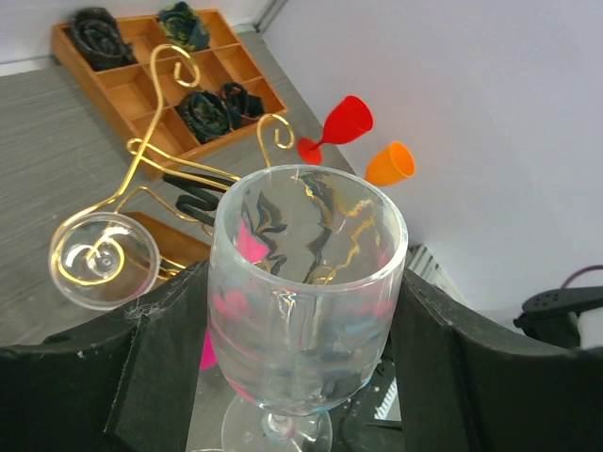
1. I'd like to know which is nearer the camera: the spot at <318, 93> or the spot at <359, 250>.
the spot at <359, 250>
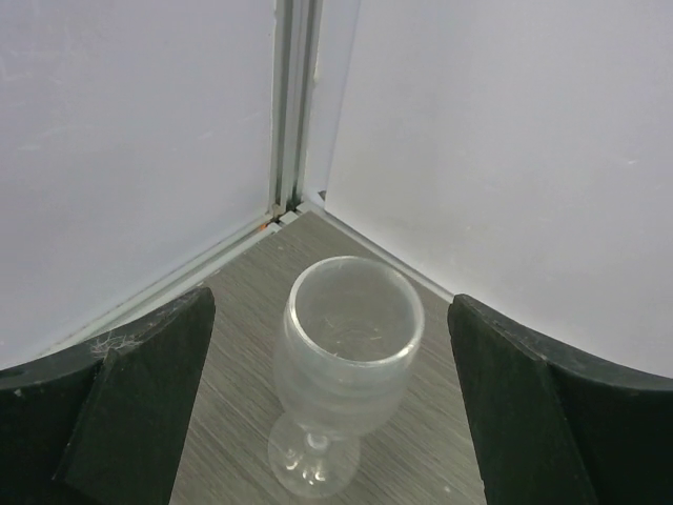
2. I'd like to know which is nearer the camera: the spot at <592, 61> or the spot at <513, 421>.
the spot at <513, 421>
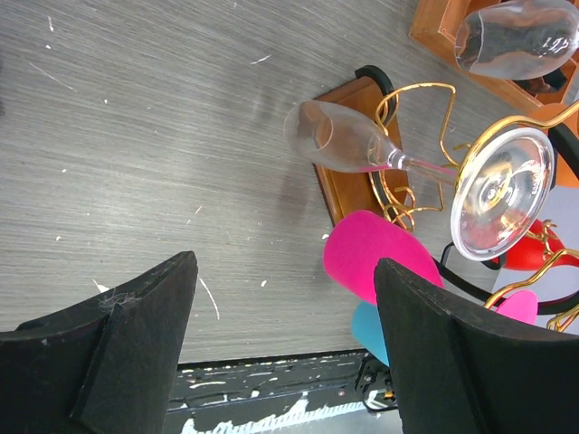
3. I'd like to know which is nearer the camera: the spot at <250, 187> or the spot at <308, 403>.
the spot at <250, 187>
